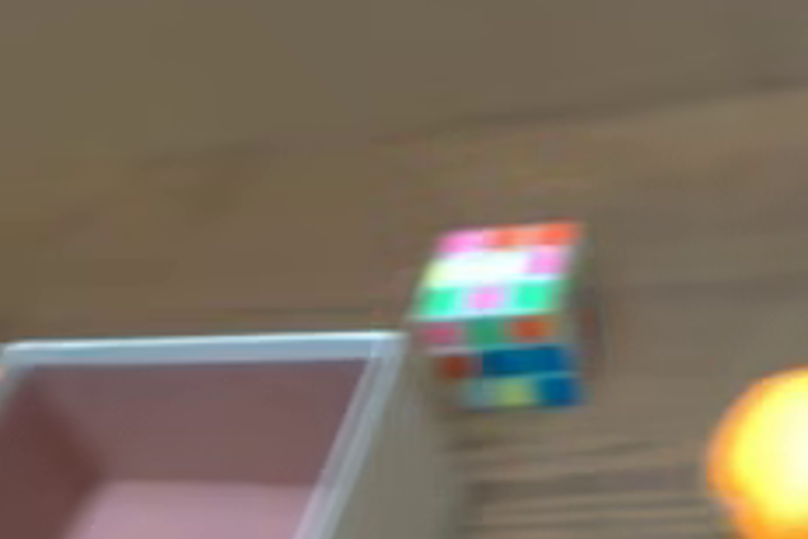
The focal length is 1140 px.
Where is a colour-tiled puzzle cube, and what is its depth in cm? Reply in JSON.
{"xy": [498, 295], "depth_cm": 46.5}
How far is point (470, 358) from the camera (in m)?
0.48
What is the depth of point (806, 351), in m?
0.46
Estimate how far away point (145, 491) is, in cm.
53.4
